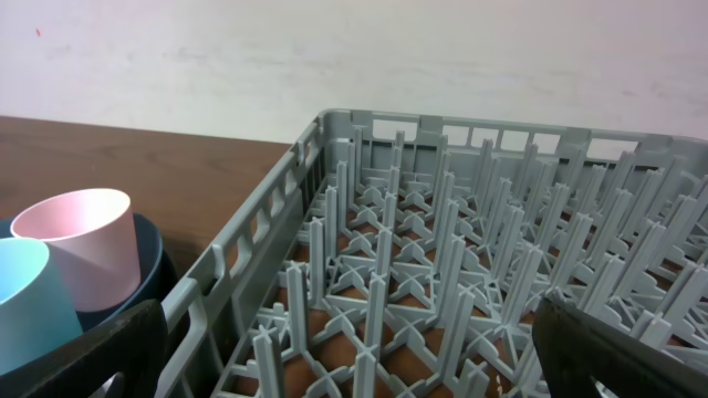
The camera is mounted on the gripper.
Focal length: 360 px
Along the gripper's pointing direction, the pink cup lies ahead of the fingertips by one hundred forty millimetres.
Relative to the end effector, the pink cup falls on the left.
